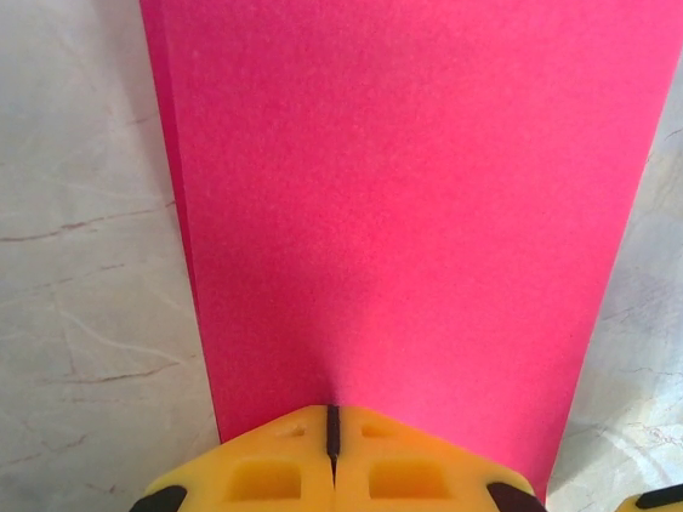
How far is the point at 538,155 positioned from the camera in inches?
4.36

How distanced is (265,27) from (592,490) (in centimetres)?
20.7

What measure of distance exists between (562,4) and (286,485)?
109mm

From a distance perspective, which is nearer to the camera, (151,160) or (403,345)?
(151,160)

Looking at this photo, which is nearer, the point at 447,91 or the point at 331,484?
the point at 331,484

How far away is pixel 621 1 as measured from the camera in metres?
0.11

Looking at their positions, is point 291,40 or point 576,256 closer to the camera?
point 291,40

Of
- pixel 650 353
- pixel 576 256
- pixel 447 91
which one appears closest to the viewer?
pixel 447 91

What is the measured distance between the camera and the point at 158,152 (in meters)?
0.06

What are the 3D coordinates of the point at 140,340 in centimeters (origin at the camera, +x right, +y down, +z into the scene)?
(-2.9, 1.2, 6.8)

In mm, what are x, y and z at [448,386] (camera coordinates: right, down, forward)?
(25, 31, 113)

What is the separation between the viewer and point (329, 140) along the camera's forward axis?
7.7 cm

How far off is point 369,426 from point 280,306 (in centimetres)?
2.5

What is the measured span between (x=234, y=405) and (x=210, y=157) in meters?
0.04

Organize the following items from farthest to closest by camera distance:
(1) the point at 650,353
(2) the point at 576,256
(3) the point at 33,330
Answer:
(1) the point at 650,353
(2) the point at 576,256
(3) the point at 33,330

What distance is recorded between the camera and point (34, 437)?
0.207ft

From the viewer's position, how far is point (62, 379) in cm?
6.3

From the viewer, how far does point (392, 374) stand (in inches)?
3.96

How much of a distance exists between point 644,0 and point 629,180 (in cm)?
4.8

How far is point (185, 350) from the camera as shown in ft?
0.24

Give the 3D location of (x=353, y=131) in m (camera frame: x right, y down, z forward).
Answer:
(0.002, -0.021, 0.079)

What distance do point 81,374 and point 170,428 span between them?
0.02 meters

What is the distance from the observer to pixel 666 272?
176 mm
